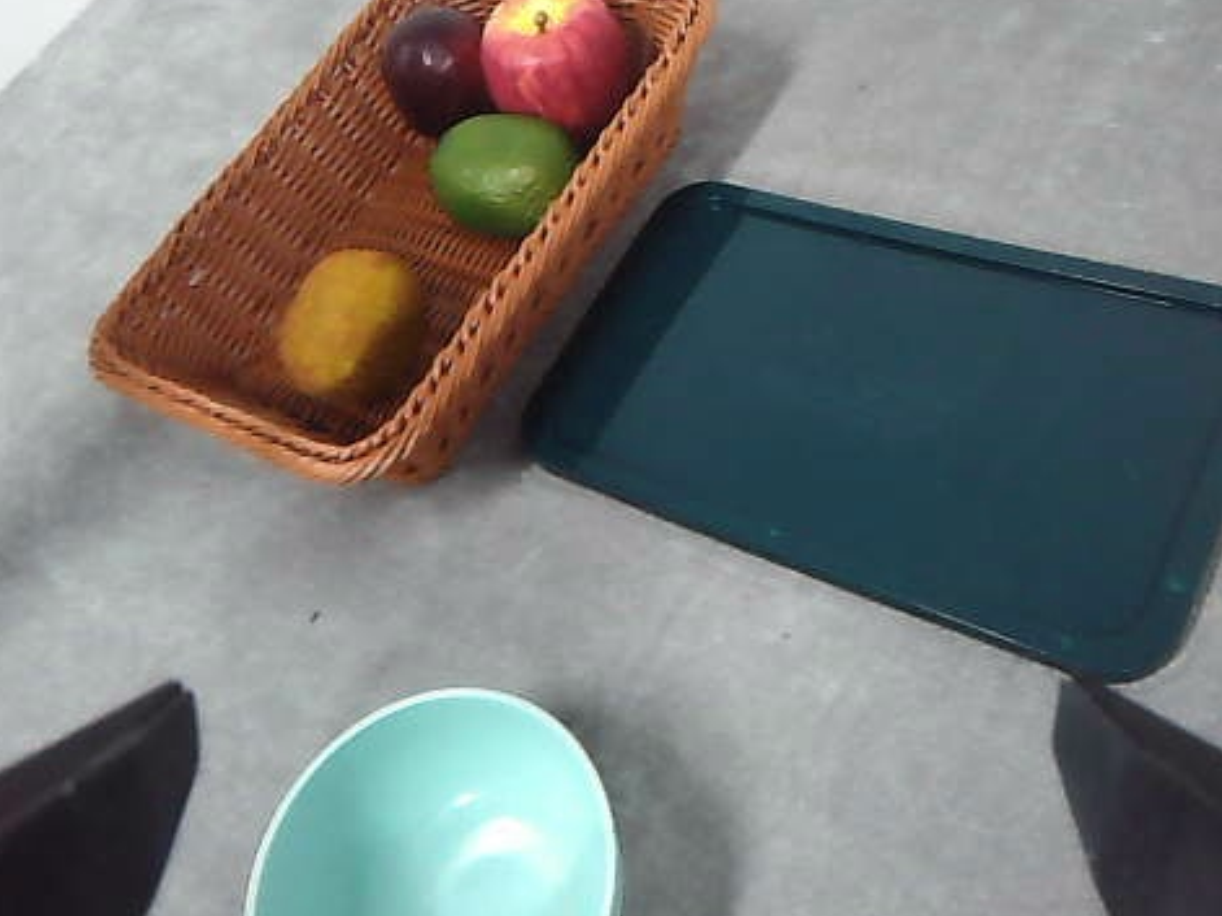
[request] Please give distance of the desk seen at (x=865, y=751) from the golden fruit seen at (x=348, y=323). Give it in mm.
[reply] approx 272mm
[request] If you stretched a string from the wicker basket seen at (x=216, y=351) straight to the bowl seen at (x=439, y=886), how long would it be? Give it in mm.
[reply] About 284mm apart.
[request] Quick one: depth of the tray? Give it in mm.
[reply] It's roughly 447mm from the lens.
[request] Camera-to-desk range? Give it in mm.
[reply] Close to 390mm.
